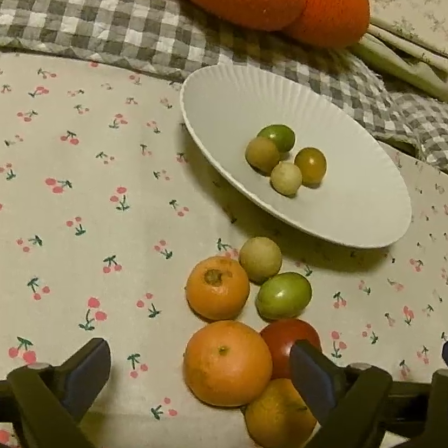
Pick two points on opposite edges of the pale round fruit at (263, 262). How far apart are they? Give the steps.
Actual size ≈ 2.6 cm
Edges: (249, 238), (272, 276)
Size in the image = √((272 − 249)² + (276 − 238)²) = 44 px
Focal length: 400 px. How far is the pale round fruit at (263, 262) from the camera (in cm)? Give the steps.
Depth = focal length × actual size ÷ size in the image = 400 × 2.6 ÷ 44 = 23.6 cm
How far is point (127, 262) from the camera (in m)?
0.22
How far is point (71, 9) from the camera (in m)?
0.30
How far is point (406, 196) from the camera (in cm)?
31.1
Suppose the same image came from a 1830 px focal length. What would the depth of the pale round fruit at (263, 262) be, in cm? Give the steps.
Depth = focal length × actual size ÷ size in the image = 1830 × 2.6 ÷ 44 = 108.1 cm
